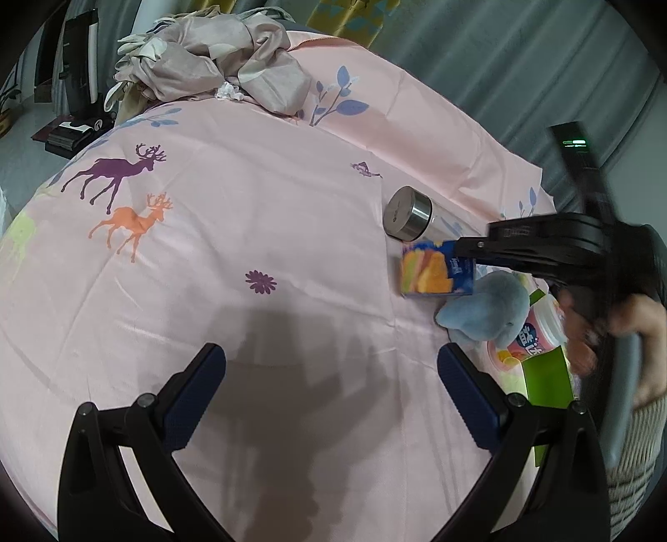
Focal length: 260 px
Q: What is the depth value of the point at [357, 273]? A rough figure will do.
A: ~0.26 meters.
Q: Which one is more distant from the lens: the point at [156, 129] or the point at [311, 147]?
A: The point at [311, 147].
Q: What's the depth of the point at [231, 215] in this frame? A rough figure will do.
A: ~0.22 meters.
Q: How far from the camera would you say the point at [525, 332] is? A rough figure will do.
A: ~0.23 meters.
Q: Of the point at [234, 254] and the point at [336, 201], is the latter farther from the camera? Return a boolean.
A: True
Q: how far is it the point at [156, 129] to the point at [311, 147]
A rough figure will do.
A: ~0.24 meters.
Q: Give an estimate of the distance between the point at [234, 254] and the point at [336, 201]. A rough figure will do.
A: ~0.16 meters.
